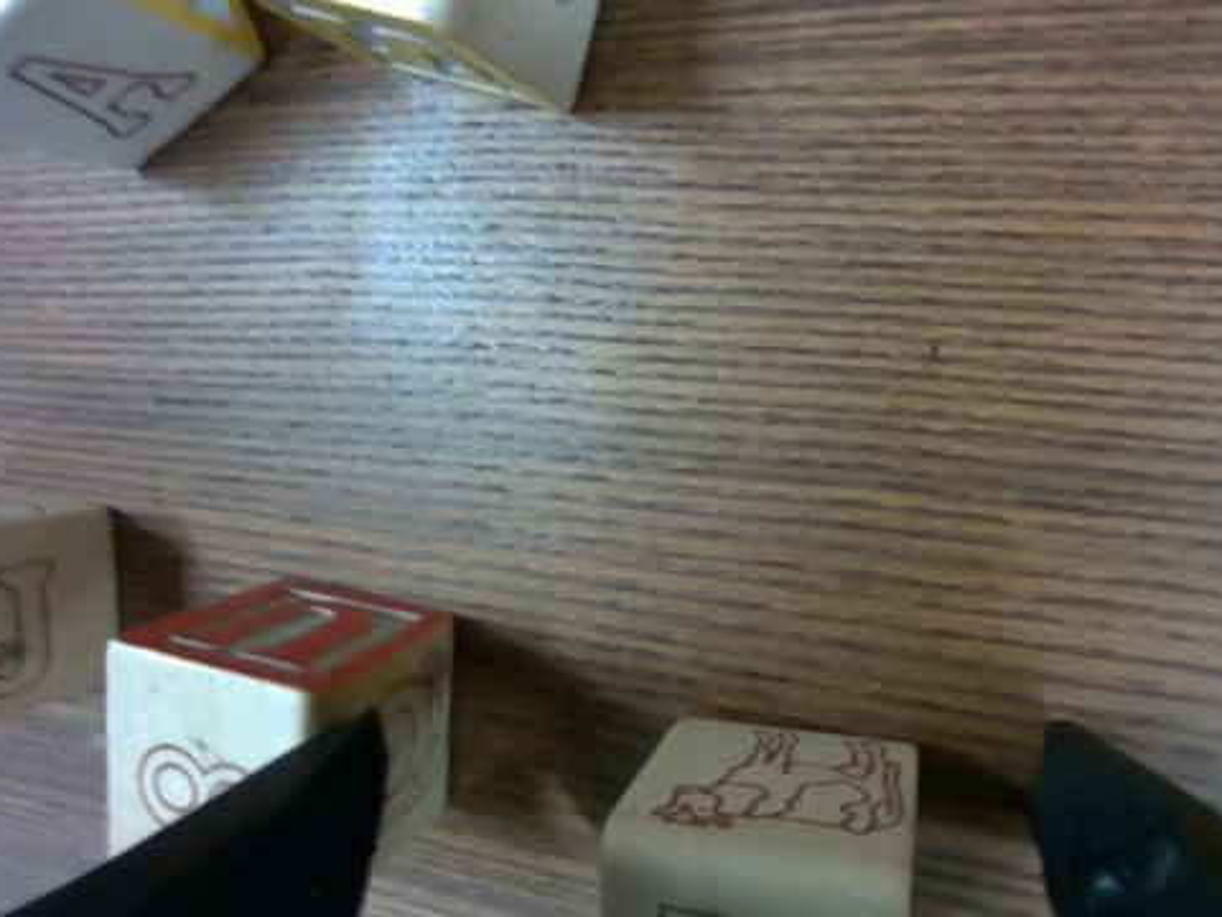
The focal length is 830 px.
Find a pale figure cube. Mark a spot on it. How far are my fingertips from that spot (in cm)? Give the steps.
Where the fingertips would meet: pixel (708, 760), depth ≈ 9.5 cm
Pale figure cube: pixel (759, 829), depth ≈ 8.1 cm
Forward = object depth − fingertip depth = 8.1 − 9.5 = -1.4 cm
Right of the fingertips ≈ 0.5 cm
Down from the fingertips ≈ 0.2 cm
Total distance = √(forward² + right² + down²) = √((-1.4)² + 0.5² + 0.2²) = 1.5 cm
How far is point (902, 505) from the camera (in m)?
0.098
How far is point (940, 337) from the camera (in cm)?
9.4
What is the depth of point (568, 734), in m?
0.113
